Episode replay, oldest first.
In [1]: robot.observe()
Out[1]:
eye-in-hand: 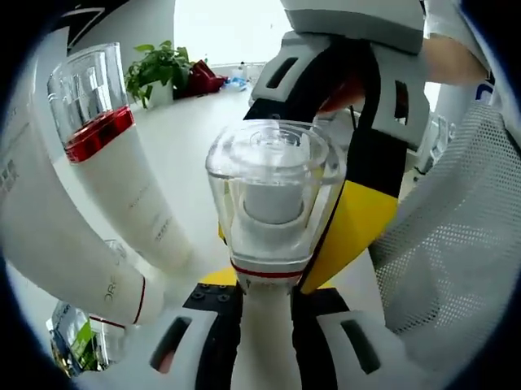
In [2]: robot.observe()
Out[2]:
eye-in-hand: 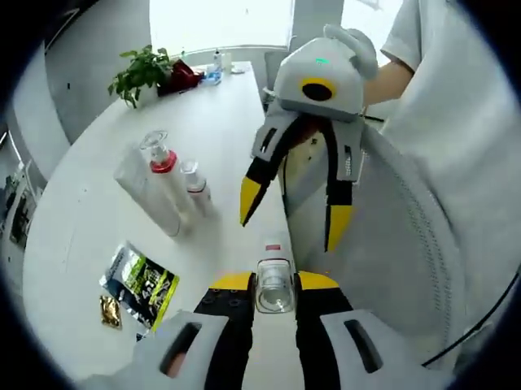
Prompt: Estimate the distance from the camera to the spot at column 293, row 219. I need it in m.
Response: 0.325 meters

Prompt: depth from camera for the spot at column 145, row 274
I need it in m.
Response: 0.225 meters

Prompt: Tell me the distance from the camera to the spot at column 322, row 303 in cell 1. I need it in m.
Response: 0.067 meters

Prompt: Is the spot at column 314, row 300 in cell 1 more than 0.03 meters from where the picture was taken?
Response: Yes

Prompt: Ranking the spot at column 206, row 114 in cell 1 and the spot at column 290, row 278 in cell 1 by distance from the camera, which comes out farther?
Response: The spot at column 206, row 114 in cell 1

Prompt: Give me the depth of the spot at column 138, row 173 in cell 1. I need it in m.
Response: 0.072 meters

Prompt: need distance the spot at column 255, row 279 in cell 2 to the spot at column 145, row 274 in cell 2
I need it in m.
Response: 0.241 meters

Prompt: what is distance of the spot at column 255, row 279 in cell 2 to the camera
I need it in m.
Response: 0.116 meters

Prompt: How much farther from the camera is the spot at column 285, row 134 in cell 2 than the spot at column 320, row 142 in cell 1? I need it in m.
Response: 0.111 meters

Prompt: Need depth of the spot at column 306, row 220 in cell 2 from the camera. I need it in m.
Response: 0.304 meters

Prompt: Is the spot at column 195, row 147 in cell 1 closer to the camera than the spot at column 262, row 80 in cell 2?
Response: Yes

